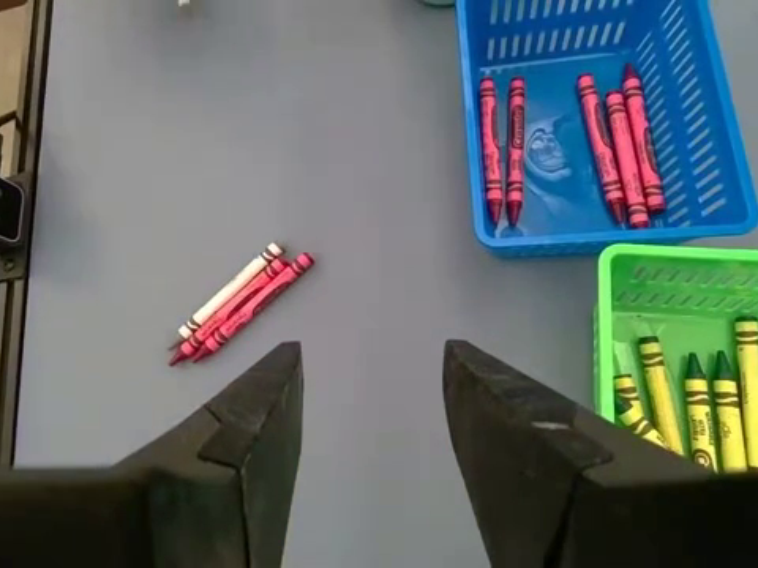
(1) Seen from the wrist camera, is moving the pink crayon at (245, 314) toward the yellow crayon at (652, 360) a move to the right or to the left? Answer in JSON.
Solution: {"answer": "right"}
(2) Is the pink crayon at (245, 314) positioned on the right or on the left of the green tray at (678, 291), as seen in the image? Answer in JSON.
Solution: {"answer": "left"}
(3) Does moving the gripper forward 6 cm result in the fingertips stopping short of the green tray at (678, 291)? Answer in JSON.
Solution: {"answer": true}
